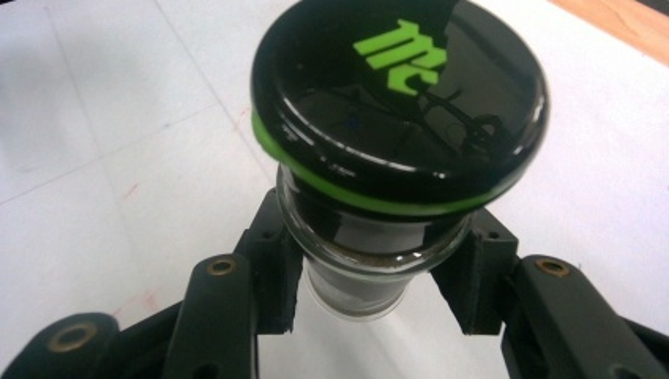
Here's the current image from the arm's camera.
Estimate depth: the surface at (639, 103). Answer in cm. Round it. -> 24
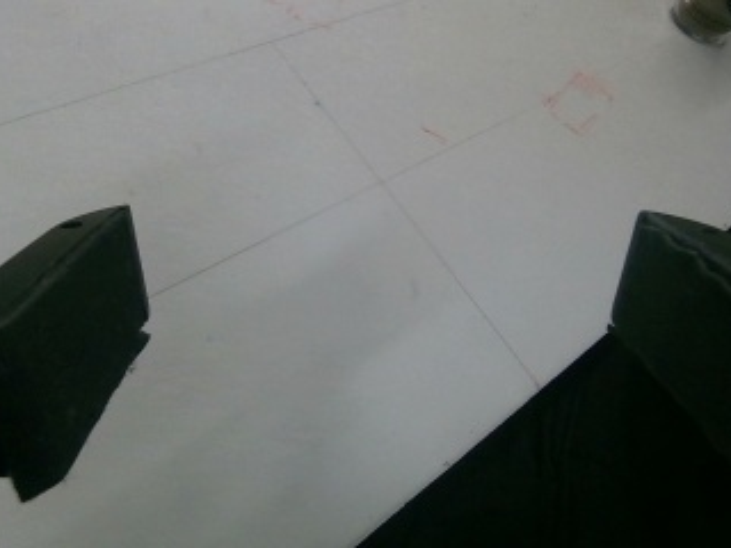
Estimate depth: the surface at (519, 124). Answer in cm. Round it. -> 26
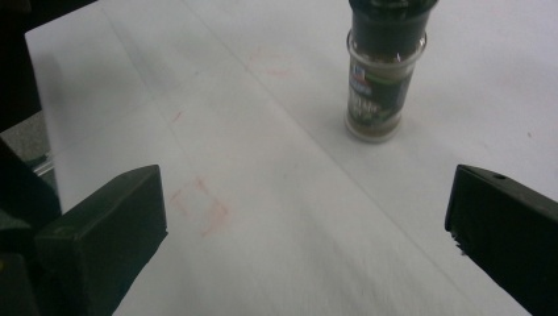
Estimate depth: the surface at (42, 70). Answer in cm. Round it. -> 34
